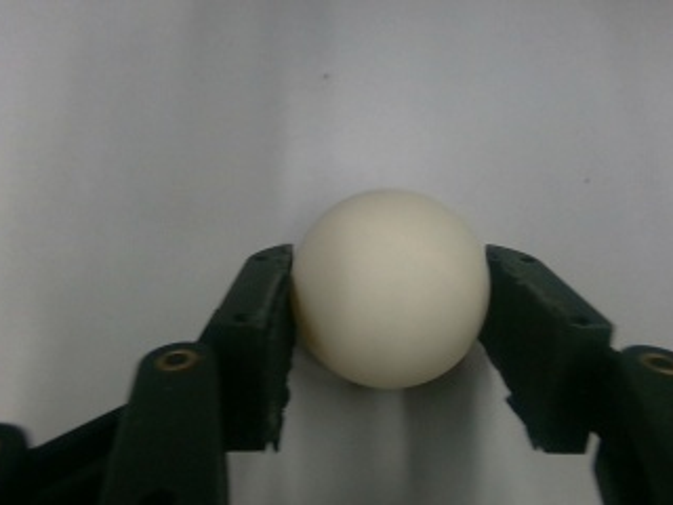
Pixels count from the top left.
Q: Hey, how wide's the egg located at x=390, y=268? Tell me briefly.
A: Roughly 3.6cm.
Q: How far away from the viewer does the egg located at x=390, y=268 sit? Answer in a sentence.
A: The depth is 7.8cm.
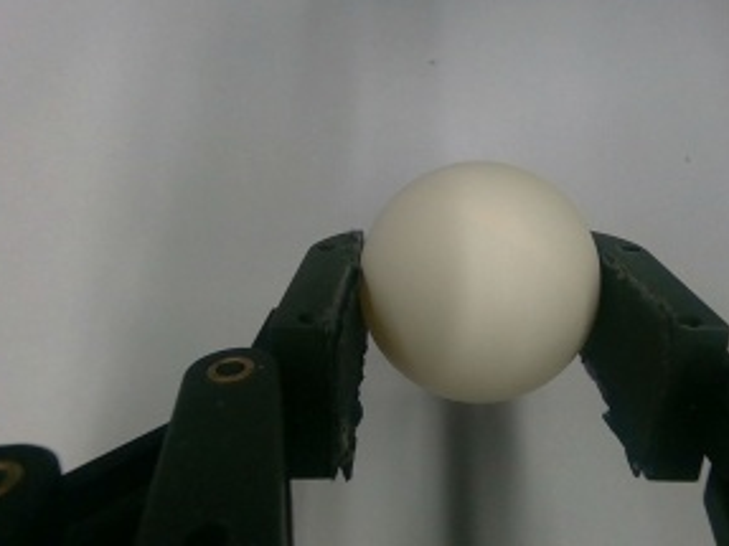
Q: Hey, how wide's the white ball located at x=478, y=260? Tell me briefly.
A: Roughly 3.7cm.
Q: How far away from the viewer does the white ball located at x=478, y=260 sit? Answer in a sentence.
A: The depth is 8.0cm.
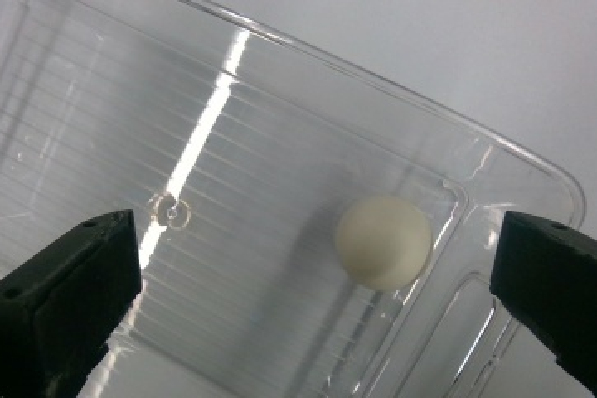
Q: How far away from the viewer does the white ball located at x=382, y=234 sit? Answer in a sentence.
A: The depth is 17.1cm.
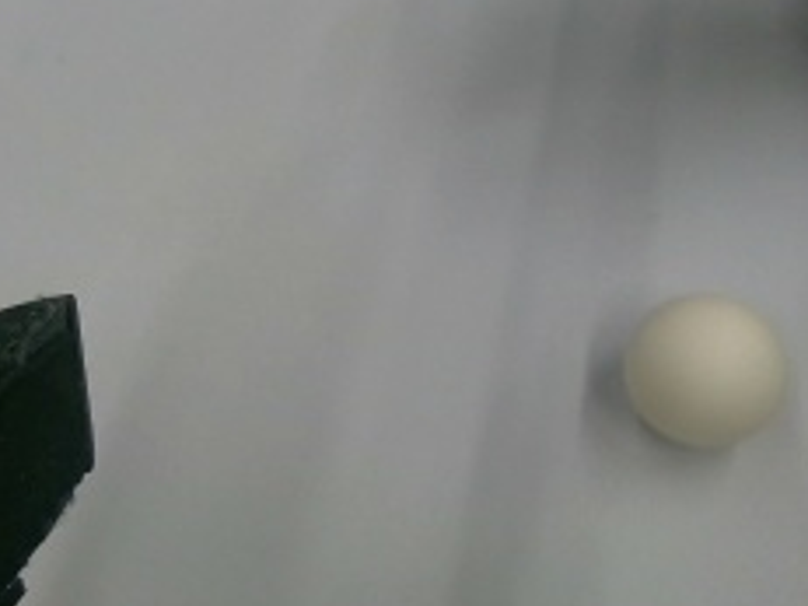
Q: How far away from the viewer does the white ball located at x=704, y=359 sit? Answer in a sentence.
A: The depth is 18.9cm.
